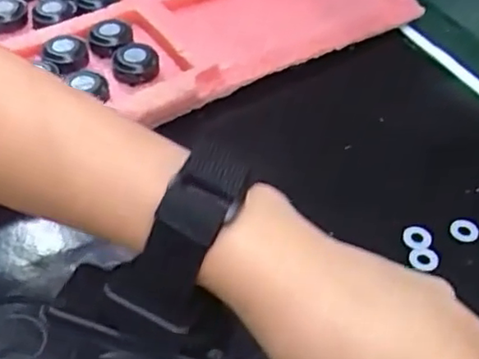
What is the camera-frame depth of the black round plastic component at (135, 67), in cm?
40.0
